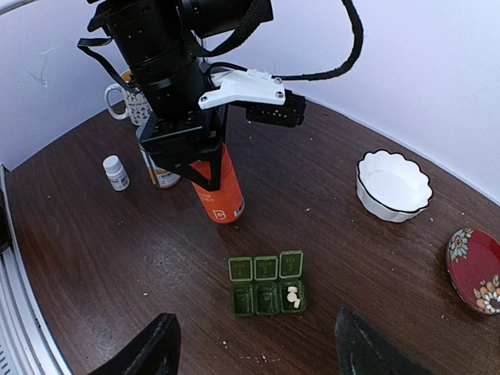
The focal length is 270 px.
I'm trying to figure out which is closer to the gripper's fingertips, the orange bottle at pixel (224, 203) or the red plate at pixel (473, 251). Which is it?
The orange bottle.
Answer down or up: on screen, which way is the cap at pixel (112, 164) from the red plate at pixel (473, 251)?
Up.
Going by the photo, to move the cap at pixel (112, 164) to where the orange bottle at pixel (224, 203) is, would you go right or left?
Right.
